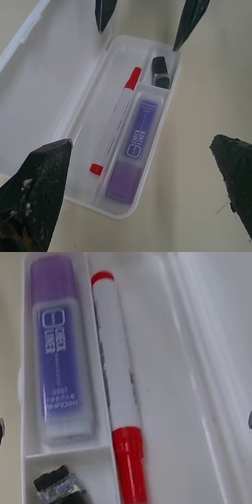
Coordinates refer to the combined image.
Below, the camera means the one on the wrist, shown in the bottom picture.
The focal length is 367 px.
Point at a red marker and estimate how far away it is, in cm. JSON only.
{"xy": [117, 390], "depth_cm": 18.4}
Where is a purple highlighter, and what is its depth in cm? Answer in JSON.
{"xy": [59, 366], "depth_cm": 17.8}
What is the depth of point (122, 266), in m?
0.23
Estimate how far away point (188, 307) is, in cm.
21.0
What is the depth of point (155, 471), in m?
0.17
